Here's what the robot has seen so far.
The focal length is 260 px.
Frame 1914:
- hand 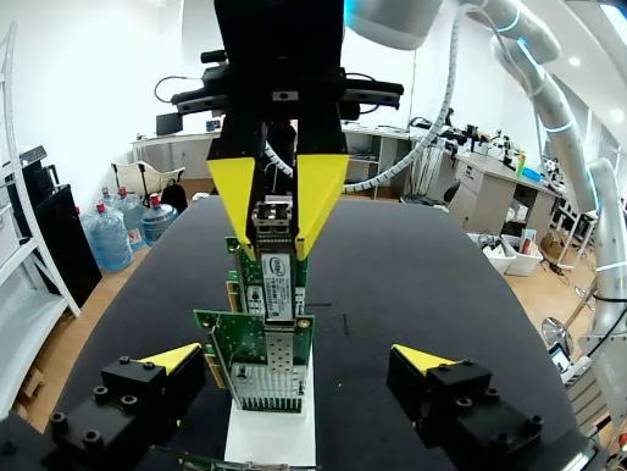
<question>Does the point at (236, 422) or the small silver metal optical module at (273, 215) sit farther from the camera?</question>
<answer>point at (236, 422)</answer>
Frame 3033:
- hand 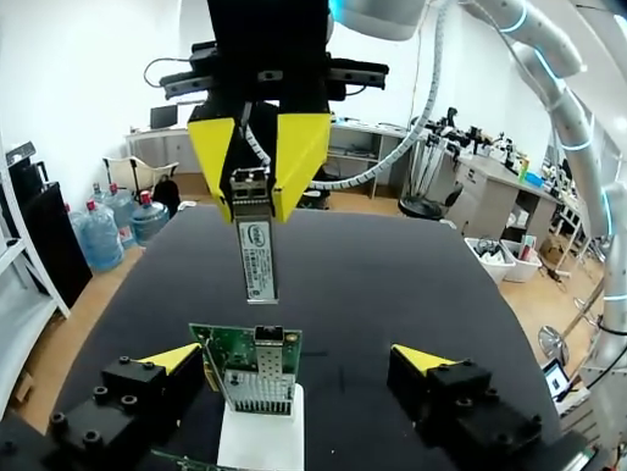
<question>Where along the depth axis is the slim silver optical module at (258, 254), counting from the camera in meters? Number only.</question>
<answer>0.10</answer>
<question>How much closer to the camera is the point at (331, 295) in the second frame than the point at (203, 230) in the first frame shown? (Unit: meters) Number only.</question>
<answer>0.12</answer>
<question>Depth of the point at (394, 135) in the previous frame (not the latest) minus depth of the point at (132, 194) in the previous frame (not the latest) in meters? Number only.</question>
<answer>0.65</answer>
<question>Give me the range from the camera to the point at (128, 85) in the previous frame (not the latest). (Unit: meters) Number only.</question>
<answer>1.79</answer>
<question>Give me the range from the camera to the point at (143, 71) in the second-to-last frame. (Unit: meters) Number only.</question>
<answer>1.95</answer>
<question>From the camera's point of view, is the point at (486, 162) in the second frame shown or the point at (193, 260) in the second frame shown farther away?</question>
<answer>point at (486, 162) in the second frame shown</answer>
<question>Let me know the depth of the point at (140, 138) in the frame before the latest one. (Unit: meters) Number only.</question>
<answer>2.10</answer>
